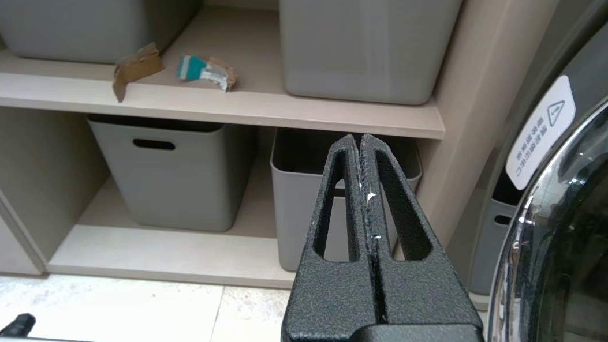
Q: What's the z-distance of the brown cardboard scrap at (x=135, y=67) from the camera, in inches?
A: 24.2 inches
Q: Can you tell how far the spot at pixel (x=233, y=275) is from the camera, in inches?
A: 32.9 inches
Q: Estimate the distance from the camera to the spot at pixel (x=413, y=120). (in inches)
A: 22.8 inches
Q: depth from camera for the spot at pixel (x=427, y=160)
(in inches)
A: 25.1 inches
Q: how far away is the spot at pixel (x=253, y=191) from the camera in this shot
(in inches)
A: 39.6 inches
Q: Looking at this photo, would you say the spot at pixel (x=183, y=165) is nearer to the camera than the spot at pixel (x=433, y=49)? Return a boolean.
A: false
